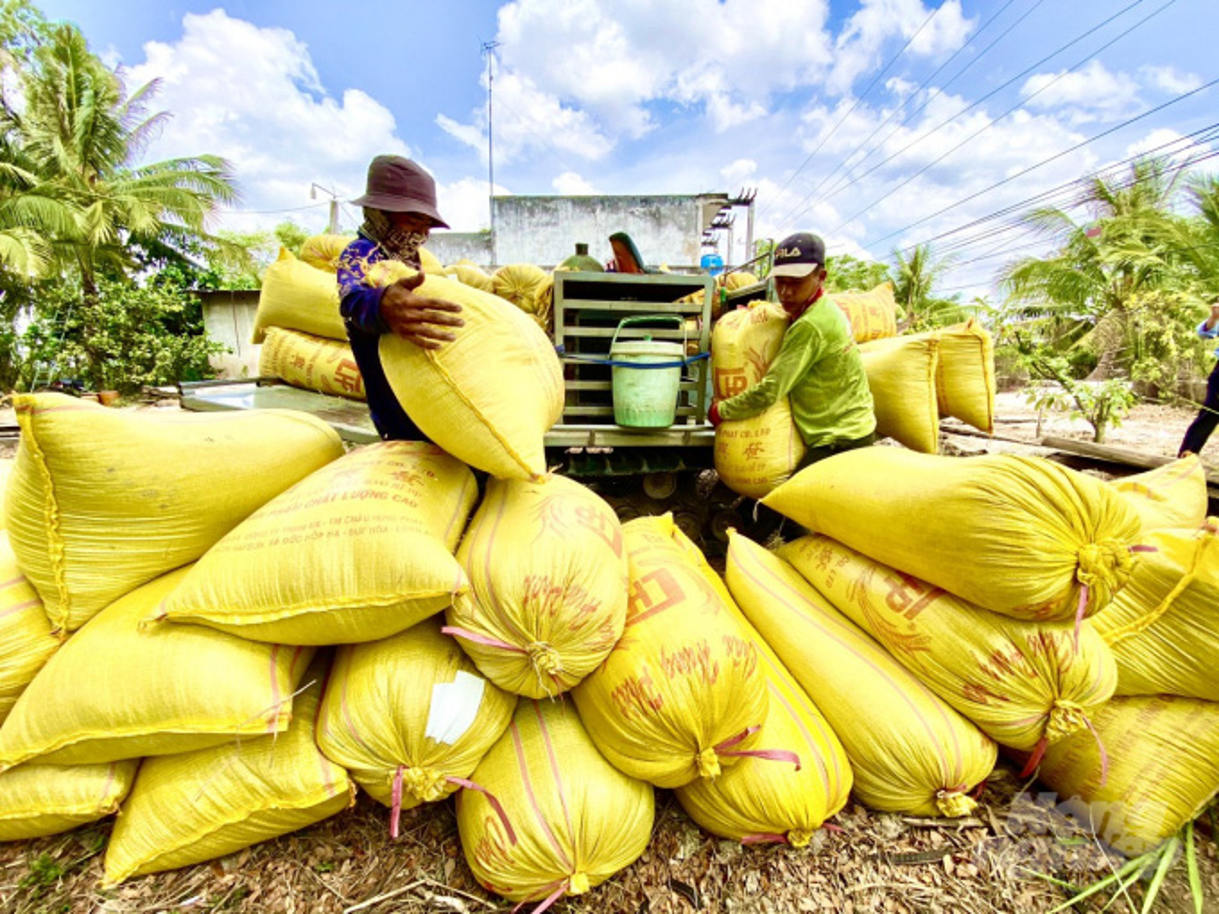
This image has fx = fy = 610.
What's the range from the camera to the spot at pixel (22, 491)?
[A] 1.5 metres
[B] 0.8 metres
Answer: [A] 1.5 metres
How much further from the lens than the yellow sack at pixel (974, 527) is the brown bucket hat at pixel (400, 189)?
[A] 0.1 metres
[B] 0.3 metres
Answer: [B] 0.3 metres
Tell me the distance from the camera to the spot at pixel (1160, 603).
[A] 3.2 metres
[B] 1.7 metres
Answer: [B] 1.7 metres
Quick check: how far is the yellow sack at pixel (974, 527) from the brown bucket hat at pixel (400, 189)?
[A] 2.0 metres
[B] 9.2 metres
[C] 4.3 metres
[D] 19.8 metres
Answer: [A] 2.0 metres
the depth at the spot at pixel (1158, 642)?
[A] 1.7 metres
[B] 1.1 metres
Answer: [A] 1.7 metres
